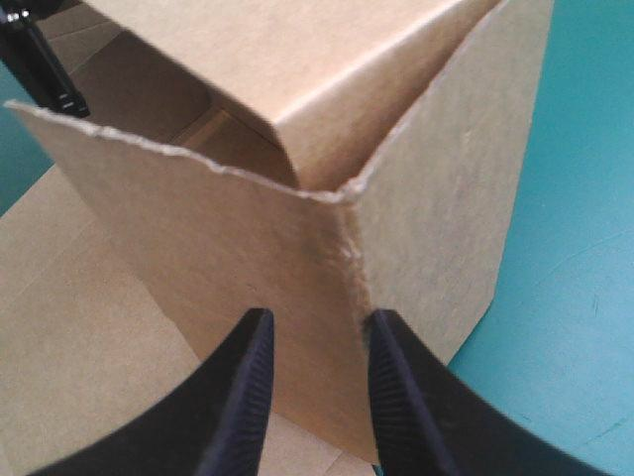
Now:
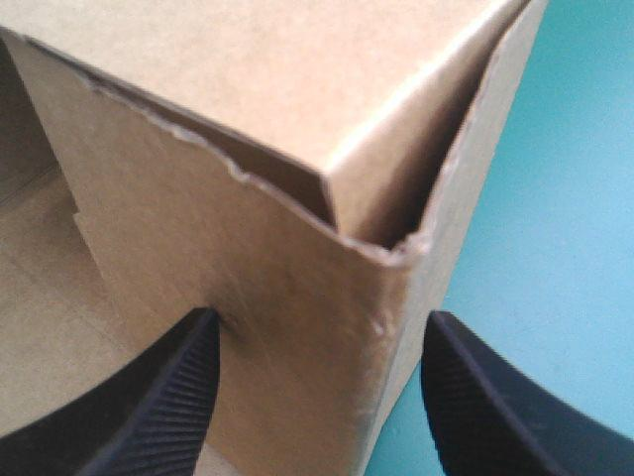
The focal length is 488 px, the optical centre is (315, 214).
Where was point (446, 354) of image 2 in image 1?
on the gripper
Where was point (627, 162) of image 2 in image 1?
out of view
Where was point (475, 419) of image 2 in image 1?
on the gripper
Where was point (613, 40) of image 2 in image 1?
out of view
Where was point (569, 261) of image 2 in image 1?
out of view
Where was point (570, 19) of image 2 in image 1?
out of view
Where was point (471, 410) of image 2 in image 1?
on the gripper
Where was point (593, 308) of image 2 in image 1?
out of view
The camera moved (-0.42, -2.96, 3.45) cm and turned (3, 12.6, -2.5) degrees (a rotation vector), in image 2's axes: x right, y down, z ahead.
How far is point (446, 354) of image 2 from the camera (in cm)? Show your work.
In image 1: it moves with the camera, so can't triangulate
Depth by eye ≈ 10.3 cm
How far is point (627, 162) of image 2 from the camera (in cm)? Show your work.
In image 1: out of view, so can't triangulate
Depth by eye ≈ 29.0 cm
